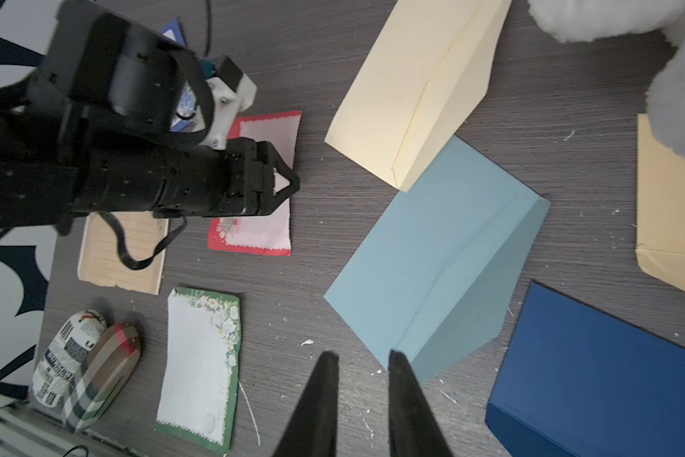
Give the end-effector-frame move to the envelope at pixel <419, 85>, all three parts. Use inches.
Right 2.1in, up 0.7in, forward 11.8in.
